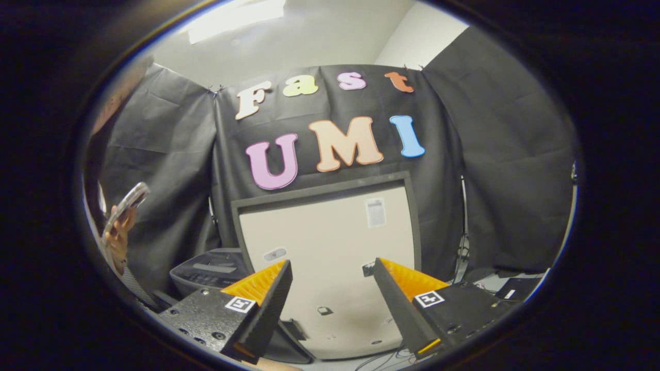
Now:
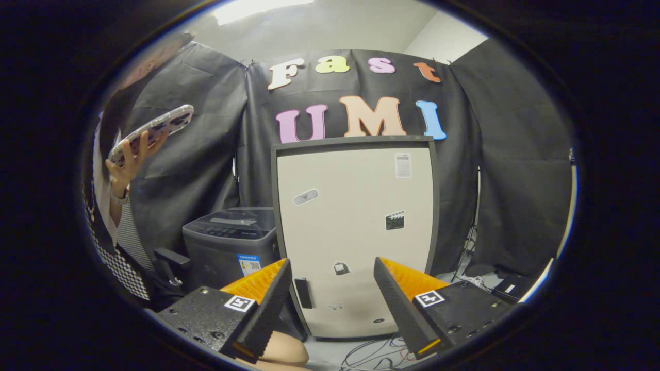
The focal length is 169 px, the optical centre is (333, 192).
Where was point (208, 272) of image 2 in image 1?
hidden
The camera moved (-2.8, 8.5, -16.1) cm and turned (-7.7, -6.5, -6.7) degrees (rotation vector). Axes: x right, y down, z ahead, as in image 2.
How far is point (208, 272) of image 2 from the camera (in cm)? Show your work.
Match in image 1: hidden, so can't triangulate
Depth ≈ 37.6 cm
